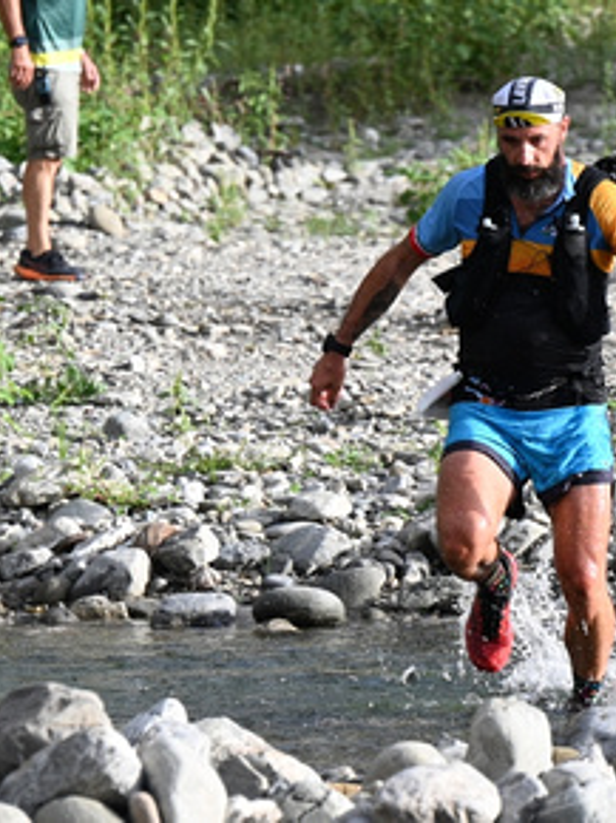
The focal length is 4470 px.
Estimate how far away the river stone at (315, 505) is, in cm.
1846.9
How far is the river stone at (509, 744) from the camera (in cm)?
1121.9
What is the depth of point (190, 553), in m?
17.617
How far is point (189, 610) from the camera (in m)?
16.797
